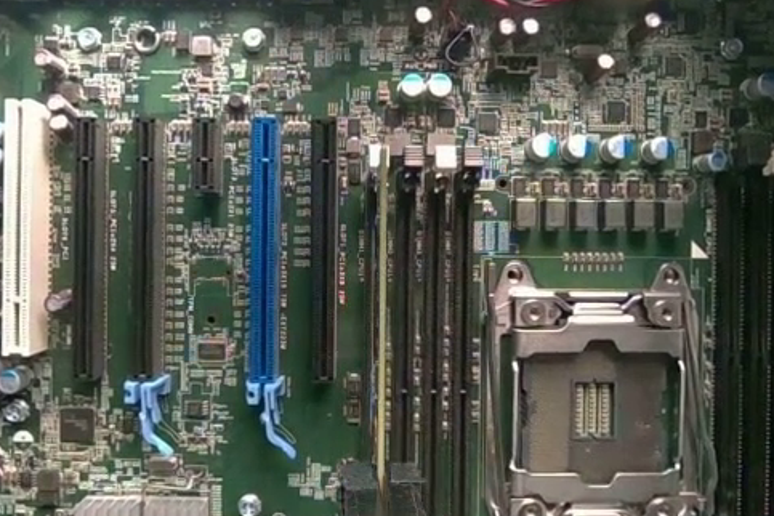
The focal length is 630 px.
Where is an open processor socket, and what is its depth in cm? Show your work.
Position in the image: (593, 403)
Opposite edges: (510, 409), (704, 403)
Span in pixels = √((704 − 510)² + (409 − 403)²) = 194 px
True span ≈ 6.9 cm
Depth = focal length × true span ÷ span in pixels = 630 × 6.9 ÷ 194 = 22.4 cm
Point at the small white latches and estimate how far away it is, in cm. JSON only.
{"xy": [446, 153], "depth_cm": 20.6}
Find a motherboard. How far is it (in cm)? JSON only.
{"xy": [207, 314], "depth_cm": 22.4}
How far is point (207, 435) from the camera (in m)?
0.223
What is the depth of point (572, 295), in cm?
22.2
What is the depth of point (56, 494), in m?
0.222
